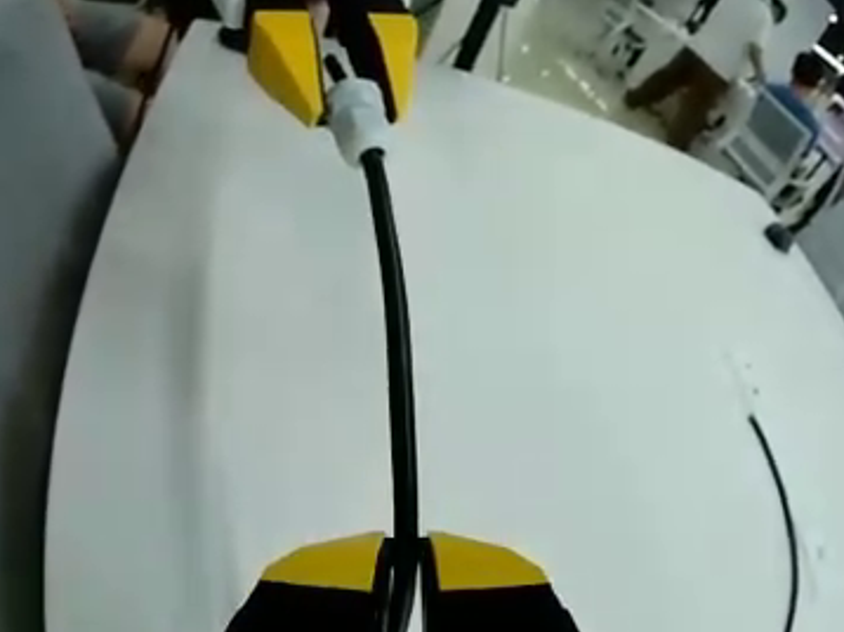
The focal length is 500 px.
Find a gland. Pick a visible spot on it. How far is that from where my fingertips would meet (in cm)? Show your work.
Where the fingertips would meet: pixel (404, 526), depth ≈ 12.5 cm
Gland: pixel (357, 128), depth ≈ 15.5 cm
Ahead = object depth - fingertip depth = 15.5 - 12.5 = 3.0 cm
Right of the fingertips ≈ -1.5 cm
Down from the fingertips ≈ -11.6 cm
Distance = √(ahead² + right² + down²) = √(3.0² + (-1.5)² + (-11.6)²) = 12.1 cm
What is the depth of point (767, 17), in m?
2.310
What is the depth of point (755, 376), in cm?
45.2
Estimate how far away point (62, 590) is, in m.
0.161
